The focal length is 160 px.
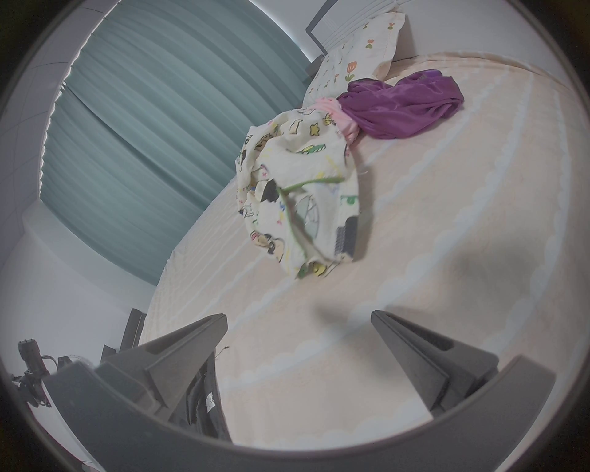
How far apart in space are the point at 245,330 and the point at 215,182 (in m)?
1.503

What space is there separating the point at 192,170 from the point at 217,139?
1.178ft

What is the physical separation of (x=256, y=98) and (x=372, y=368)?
1.580 m

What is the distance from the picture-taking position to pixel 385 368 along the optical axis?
7.6 cm

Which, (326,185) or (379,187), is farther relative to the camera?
(379,187)

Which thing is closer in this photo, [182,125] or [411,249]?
[411,249]

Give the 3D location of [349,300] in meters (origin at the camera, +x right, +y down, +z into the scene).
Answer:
(0.046, 0.053, 0.122)

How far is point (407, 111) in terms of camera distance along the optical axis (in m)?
0.144

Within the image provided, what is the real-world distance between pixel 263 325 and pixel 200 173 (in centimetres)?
153.4

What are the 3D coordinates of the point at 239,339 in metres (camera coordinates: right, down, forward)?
(-0.069, 0.131, 0.175)

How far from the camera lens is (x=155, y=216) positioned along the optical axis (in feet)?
4.478

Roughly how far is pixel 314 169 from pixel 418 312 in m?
0.137

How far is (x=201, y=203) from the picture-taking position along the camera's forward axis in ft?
4.730

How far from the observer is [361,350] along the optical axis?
0.094 metres

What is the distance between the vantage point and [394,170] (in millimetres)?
162

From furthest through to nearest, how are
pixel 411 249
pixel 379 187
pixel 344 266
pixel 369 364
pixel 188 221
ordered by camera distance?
pixel 188 221
pixel 379 187
pixel 344 266
pixel 411 249
pixel 369 364

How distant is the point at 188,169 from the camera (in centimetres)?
121.7

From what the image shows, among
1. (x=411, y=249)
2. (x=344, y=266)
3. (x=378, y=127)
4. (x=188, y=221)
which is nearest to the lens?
(x=411, y=249)

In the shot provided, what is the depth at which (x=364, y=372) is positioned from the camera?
0.083 meters

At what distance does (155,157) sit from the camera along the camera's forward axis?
1.050 metres

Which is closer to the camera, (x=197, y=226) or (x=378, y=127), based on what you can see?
(x=378, y=127)

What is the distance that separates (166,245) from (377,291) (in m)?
2.205

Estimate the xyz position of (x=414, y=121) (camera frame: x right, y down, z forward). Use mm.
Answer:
(156, -150, 148)
